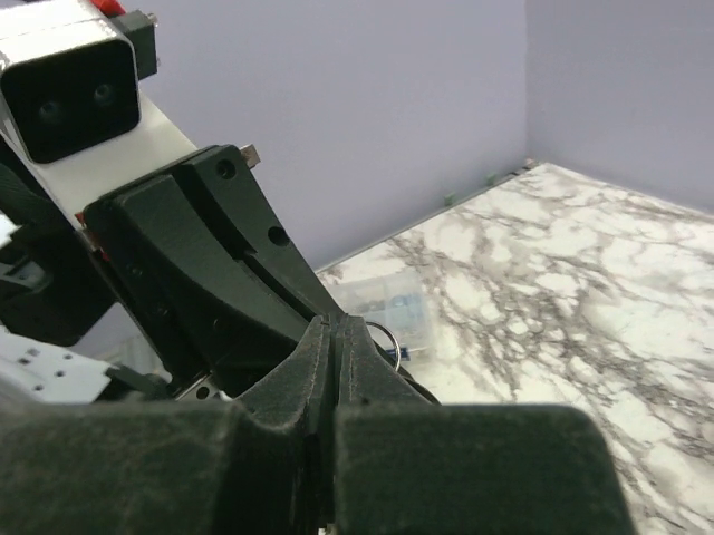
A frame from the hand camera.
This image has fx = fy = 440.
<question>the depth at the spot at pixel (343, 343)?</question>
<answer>The spot at pixel (343, 343) sits about 11.3 cm away.</answer>
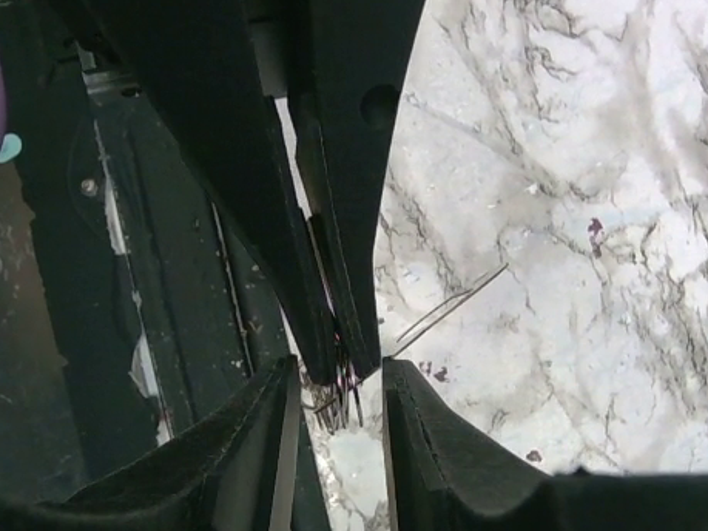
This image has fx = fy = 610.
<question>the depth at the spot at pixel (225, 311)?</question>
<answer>The spot at pixel (225, 311) sits about 40.3 cm away.</answer>
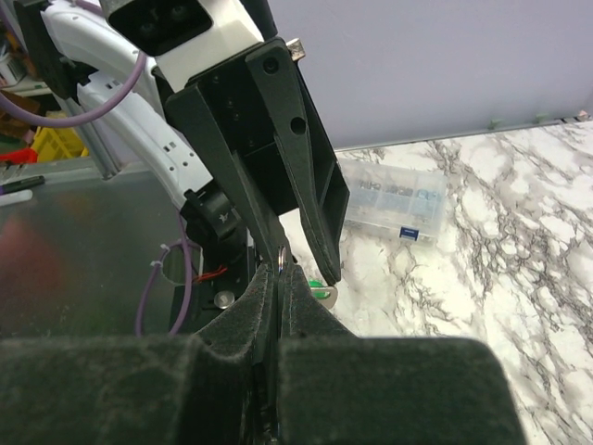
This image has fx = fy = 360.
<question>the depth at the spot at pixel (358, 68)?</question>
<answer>The spot at pixel (358, 68) sits about 68.9 cm away.</answer>
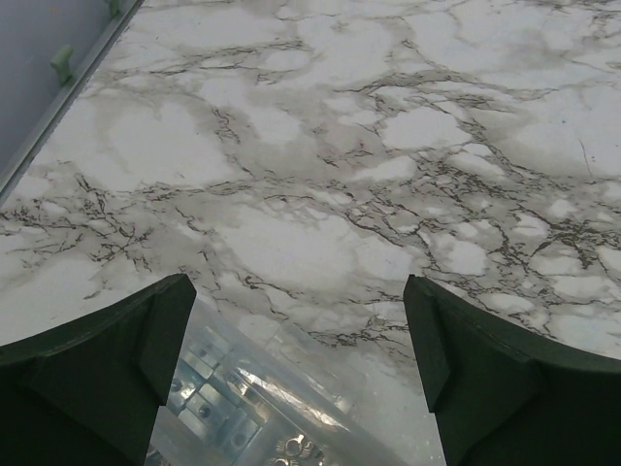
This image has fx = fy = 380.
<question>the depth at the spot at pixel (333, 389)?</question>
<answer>The spot at pixel (333, 389) sits about 18.0 cm away.</answer>
